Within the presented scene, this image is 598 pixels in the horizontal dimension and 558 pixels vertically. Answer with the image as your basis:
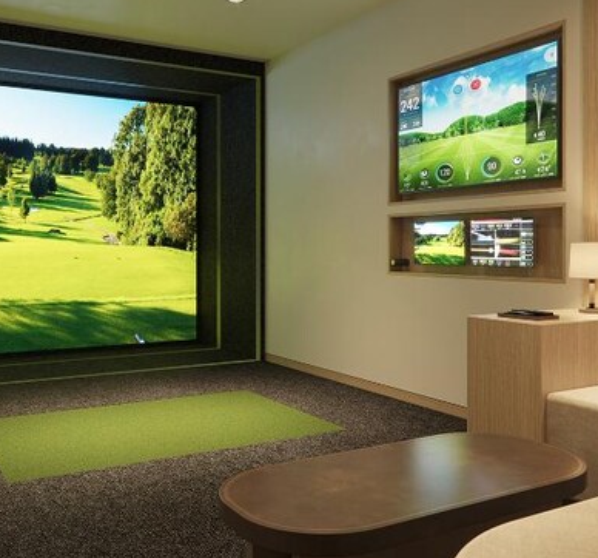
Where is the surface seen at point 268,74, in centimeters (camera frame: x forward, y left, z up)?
(707, 30, 202)

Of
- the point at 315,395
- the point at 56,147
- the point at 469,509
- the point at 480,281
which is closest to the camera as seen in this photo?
the point at 469,509

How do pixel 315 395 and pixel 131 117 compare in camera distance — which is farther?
pixel 131 117

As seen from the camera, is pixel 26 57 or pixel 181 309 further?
pixel 181 309

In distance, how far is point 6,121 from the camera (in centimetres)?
662

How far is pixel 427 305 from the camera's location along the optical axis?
5207mm

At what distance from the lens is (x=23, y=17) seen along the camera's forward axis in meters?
5.68

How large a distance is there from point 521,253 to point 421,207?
901 millimetres

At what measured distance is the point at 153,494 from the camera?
3.36 m

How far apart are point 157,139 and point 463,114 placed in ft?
11.5

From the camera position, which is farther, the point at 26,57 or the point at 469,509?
the point at 26,57

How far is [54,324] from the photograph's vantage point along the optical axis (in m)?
6.88

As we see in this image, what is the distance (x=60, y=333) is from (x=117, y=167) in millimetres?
1715

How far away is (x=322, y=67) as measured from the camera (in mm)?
6247

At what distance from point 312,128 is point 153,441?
328 centimetres

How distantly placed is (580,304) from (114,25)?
4235 millimetres

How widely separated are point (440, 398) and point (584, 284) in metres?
1.38

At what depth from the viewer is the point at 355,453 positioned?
2.48 meters

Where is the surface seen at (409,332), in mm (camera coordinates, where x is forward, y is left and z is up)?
(5382, -808, -385)

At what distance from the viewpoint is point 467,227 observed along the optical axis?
16.5 feet

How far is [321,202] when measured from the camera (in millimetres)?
6357

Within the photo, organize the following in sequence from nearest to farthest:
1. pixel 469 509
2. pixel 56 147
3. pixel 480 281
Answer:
pixel 469 509 < pixel 480 281 < pixel 56 147

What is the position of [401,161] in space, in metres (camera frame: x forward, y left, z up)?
(5.48, -0.78, 0.90)
